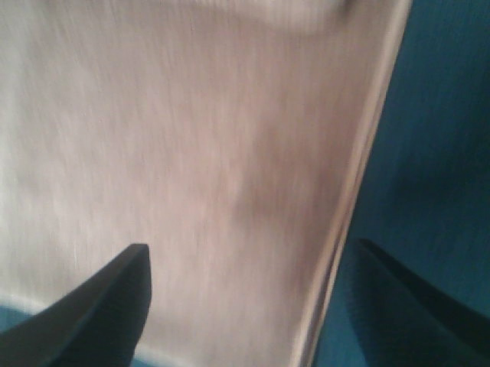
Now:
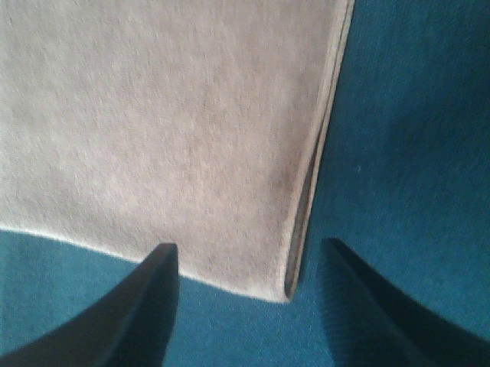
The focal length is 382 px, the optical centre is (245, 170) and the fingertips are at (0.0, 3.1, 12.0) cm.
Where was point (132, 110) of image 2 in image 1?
[141, 185]
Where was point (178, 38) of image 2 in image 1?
[196, 120]
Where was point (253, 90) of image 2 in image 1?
[270, 181]
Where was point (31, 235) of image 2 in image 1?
[21, 306]
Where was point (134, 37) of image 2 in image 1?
[151, 115]
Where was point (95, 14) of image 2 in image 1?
[113, 89]
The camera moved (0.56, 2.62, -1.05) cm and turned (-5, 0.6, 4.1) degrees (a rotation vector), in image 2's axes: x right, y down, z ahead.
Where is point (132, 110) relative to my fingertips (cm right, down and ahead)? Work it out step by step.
Same point in image 1: (141, 185)
Lens distortion: small
With the camera's turn undone = (141, 185) rotated by (5, -0.6, -4.1) degrees = (137, 159)
Disparity in y = 159 - 110 = 49 px
Pixels from centre = 159 - 170 = -11 px
Depth = (focal length * move down - pixels from centre * move ahead) / disparity = (382 * 2.62 - (-11) * (-1.05)) / 49 = (1000.84 - 11.55) / 49 = 989.29 / 49 = 20.2 cm
Right of the camera = (x - centre x) * depth / focal length = (132 - 245) * 20.2 / 382 = -6.0 cm
Down from the camera = (y - centre y) * depth / focal length = (110 - 170) * 20.2 / 382 = -3.2 cm
From the fingertips = (right, down, depth) - fingertips = (-6.0, -3.2, 20.2) - (0.0, 3.1, 12.0) = (-6.0, -6.3, 8.2) cm
Would the fingertips close on that exact spot? no
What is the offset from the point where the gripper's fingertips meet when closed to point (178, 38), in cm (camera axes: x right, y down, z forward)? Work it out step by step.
Same point in image 1: (196, 120)
Lens distortion: small
With the camera's turn undone = (196, 120) rotated by (5, -0.6, -4.1) degrees = (186, 89)
Disparity in y = 89 - 38 = 51 px
Pixels from centre = 89 - 170 = -81 px
Depth = (focal length * move down - pixels from centre * move ahead) / disparity = (382 * 2.62 - (-81) * (-1.05)) / 51 = (1000.84 - 85.05) / 51 = 915.79 / 51 = 18.0 cm
Right of the camera = (x - centre x) * depth / focal length = (178 - 245) * 18.0 / 382 = -3.2 cm
Down from the camera = (y - centre y) * depth / focal length = (38 - 170) * 18.0 / 382 = -6.2 cm
From the fingertips = (right, down, depth) - fingertips = (-3.2, -6.2, 18.0) - (0.0, 3.1, 12.0) = (-3.2, -9.3, 6.0) cm
Would the fingertips close on that exact spot? no
